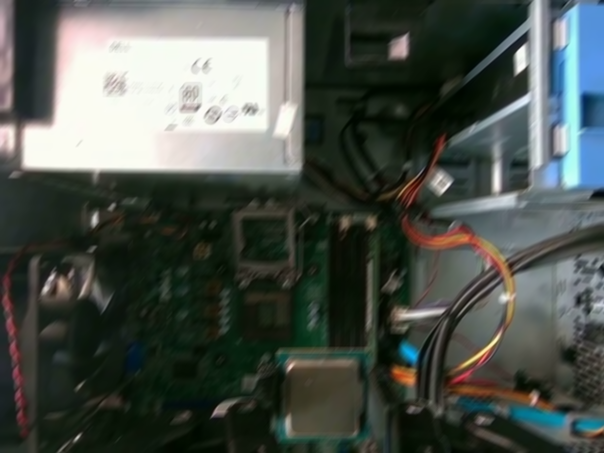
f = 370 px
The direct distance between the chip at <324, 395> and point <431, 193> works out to 0.221 meters.
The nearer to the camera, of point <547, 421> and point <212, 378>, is point <547, 421>.
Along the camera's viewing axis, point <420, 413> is 0.104 meters out.
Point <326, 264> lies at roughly 0.313 meters from the camera.
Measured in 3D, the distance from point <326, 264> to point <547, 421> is 0.192 meters.
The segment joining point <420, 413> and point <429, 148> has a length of 0.259 meters.
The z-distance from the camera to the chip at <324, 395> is 0.151 meters.
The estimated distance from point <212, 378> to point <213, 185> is 0.175 meters.
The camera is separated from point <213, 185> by 0.223 meters.
